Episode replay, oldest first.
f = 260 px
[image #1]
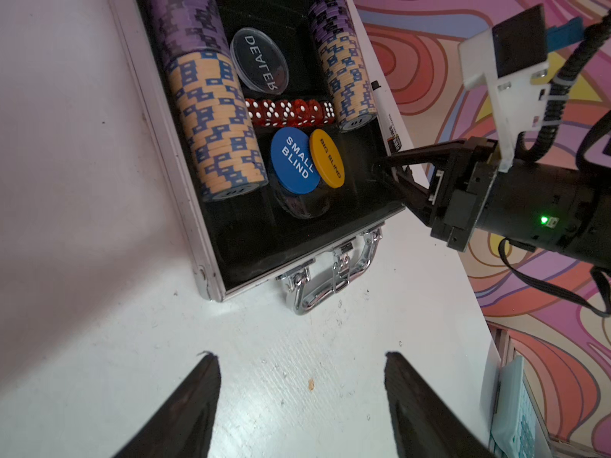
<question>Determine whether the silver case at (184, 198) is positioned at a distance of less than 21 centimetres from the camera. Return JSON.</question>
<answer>{"result": true}</answer>
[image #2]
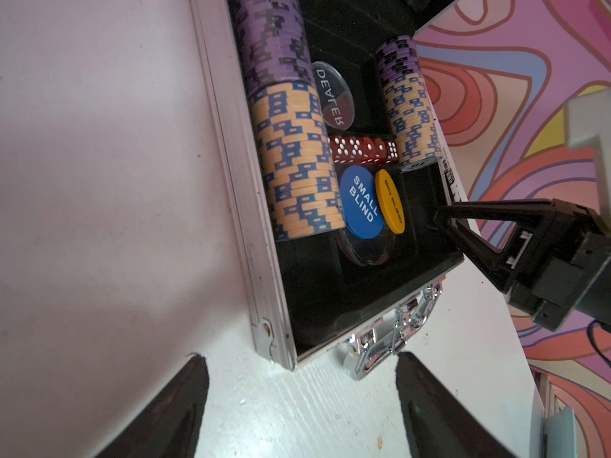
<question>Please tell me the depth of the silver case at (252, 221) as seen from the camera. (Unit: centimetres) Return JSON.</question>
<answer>{"result_cm": 11.6}</answer>
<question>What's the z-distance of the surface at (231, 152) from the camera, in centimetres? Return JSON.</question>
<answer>{"result_cm": 12.1}</answer>
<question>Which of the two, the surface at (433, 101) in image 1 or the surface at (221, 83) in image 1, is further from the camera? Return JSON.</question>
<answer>{"result": "surface at (433, 101) in image 1"}</answer>
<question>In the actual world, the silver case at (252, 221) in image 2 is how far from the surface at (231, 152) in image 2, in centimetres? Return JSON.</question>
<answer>{"result_cm": 3.3}</answer>
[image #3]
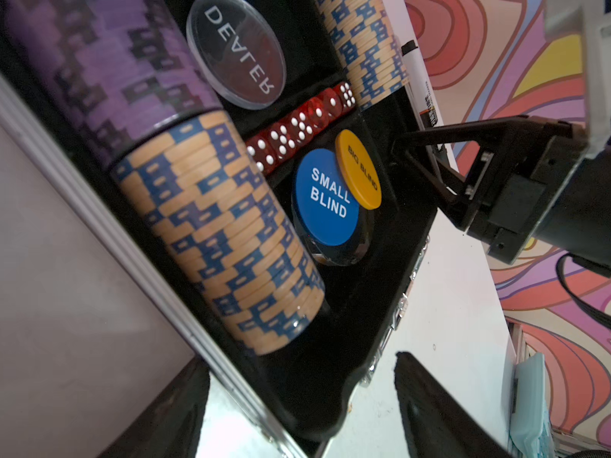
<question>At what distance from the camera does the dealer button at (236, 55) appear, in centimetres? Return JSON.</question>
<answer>{"result_cm": 11.5}</answer>
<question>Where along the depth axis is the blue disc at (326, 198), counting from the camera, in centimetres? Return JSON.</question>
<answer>{"result_cm": 13.4}</answer>
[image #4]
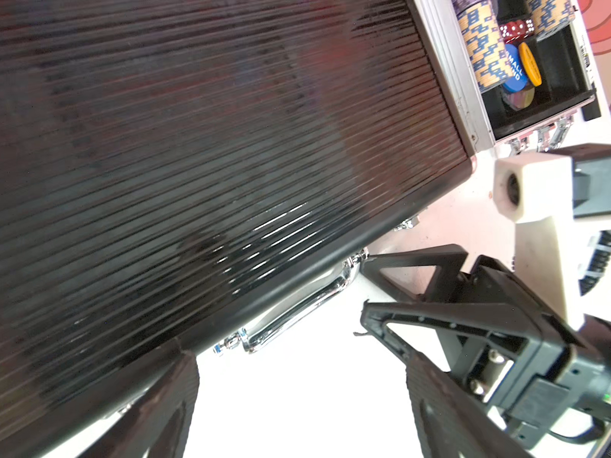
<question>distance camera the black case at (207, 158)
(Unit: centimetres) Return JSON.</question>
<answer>{"result_cm": 11.9}</answer>
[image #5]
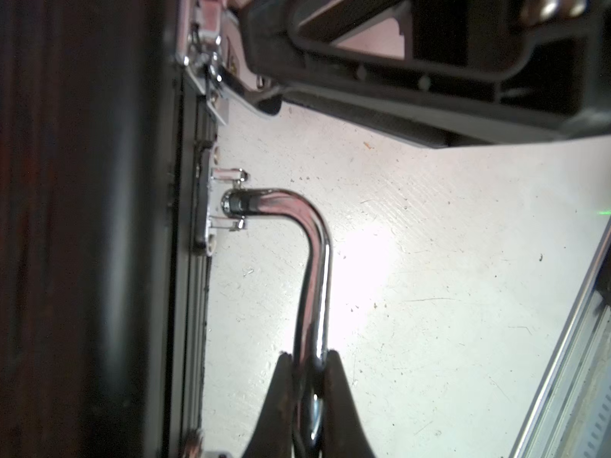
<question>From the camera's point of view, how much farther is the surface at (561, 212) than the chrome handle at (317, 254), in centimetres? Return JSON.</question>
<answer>{"result_cm": 19.2}</answer>
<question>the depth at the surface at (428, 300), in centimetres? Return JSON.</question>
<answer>{"result_cm": 21.7}</answer>
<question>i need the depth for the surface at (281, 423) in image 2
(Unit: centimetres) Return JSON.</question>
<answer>{"result_cm": 13.3}</answer>
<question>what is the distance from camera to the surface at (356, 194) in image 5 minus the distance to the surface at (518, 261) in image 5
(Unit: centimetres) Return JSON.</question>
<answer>{"result_cm": -6.5}</answer>
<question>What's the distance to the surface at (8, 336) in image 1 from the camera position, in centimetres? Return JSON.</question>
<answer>{"result_cm": 10.0}</answer>
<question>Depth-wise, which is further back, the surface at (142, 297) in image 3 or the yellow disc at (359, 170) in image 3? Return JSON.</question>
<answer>{"result": "yellow disc at (359, 170) in image 3"}</answer>
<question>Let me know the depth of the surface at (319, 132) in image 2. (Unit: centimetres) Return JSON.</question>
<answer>{"result_cm": 12.9}</answer>
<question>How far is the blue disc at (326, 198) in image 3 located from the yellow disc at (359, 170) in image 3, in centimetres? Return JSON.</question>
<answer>{"result_cm": 3.5}</answer>
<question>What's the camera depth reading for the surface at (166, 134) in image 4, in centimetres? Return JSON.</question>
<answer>{"result_cm": 11.3}</answer>
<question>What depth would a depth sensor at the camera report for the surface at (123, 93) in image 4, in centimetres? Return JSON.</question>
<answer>{"result_cm": 10.7}</answer>
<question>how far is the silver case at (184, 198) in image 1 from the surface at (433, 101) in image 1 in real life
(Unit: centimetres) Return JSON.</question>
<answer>{"result_cm": 39.7}</answer>
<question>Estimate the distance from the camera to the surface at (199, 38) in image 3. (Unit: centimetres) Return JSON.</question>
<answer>{"result_cm": 10.3}</answer>
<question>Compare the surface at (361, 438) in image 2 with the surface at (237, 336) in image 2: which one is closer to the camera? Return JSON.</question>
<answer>{"result": "surface at (237, 336) in image 2"}</answer>
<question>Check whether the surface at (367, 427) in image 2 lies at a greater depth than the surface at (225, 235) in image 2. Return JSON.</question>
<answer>{"result": true}</answer>
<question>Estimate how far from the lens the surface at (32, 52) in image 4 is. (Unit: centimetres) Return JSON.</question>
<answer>{"result_cm": 9.5}</answer>
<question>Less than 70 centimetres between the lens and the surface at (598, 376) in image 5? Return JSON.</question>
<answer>{"result": true}</answer>
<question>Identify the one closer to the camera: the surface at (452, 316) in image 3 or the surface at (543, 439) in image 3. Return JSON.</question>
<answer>{"result": "surface at (452, 316) in image 3"}</answer>
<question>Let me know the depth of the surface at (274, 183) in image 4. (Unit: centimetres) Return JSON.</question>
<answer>{"result_cm": 13.1}</answer>
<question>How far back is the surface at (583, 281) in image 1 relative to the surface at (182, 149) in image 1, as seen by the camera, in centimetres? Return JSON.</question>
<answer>{"result_cm": 25.7}</answer>
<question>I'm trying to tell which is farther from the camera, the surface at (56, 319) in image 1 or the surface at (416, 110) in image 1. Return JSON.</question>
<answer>{"result": "surface at (416, 110) in image 1"}</answer>
